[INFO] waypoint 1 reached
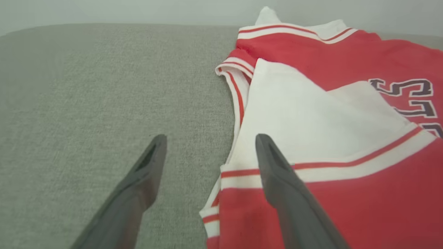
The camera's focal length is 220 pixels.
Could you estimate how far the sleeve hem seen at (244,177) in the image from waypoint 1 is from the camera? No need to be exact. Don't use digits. Fifteen centimetres
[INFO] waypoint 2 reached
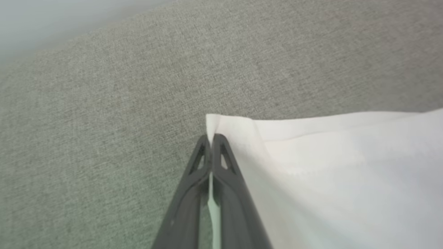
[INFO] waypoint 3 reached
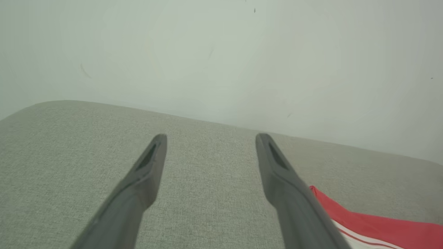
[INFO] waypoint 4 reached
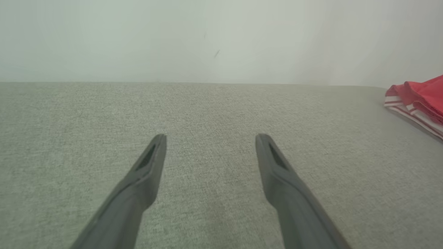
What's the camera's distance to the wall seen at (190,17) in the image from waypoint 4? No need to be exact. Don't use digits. Forty-two centimetres
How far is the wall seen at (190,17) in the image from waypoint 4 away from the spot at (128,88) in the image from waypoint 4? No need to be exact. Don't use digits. Twenty-three centimetres
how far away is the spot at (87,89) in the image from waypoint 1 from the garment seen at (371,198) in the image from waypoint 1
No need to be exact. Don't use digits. Twenty-four centimetres
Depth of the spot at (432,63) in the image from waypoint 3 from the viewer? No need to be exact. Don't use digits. Sixty-four centimetres
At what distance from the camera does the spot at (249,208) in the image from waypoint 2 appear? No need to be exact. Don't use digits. Seven centimetres
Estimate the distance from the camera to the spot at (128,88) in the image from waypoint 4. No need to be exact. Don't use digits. Twenty-five centimetres
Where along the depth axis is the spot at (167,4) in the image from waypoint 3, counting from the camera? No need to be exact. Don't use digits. Fifty-two centimetres
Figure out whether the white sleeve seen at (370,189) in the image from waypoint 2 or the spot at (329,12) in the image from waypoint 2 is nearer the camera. The white sleeve seen at (370,189) in the image from waypoint 2
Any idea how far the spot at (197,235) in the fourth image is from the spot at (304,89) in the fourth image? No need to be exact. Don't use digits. Thirty-three centimetres
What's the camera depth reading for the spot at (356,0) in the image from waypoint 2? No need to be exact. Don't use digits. Fifteen centimetres
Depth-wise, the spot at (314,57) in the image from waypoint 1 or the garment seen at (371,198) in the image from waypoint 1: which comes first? The garment seen at (371,198) in the image from waypoint 1
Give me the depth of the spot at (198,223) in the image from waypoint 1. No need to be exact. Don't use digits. Thirteen centimetres
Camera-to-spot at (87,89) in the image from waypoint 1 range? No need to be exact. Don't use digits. Twenty centimetres
